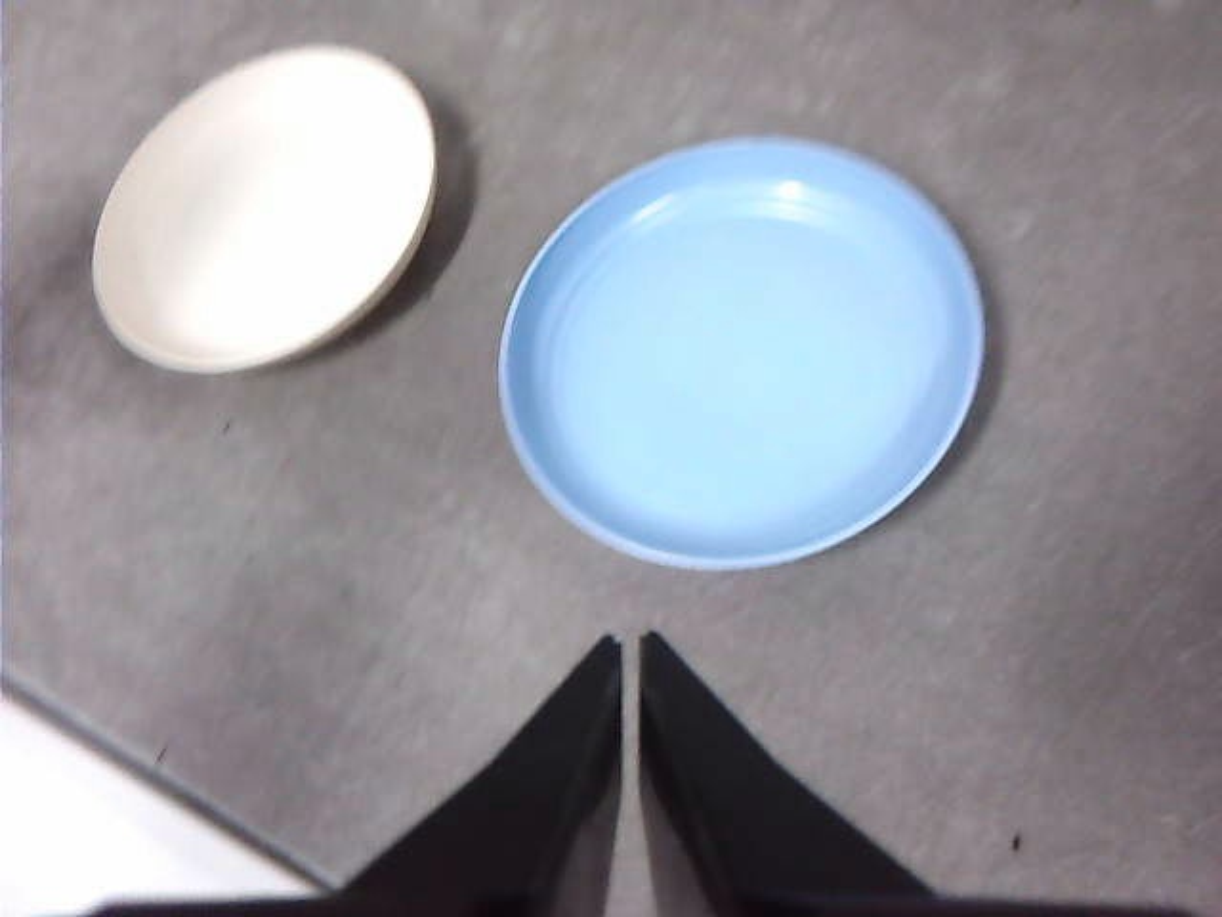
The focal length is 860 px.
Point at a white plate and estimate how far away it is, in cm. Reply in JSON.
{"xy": [270, 209], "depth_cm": 47.7}
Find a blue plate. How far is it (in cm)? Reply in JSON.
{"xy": [745, 339], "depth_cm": 38.2}
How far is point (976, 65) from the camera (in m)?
0.412
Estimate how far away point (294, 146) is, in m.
0.489
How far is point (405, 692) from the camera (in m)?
0.364
